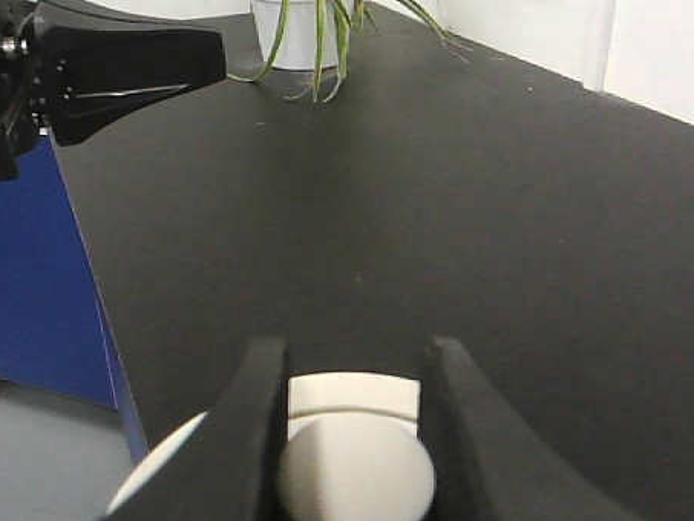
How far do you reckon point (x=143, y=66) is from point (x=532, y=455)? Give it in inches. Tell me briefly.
About 10.4 inches.
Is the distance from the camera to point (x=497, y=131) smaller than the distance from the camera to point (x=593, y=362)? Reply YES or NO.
NO.
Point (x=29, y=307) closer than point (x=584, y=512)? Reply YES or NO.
NO.
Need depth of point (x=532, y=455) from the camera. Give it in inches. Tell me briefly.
Somewhere near 3.5 inches.
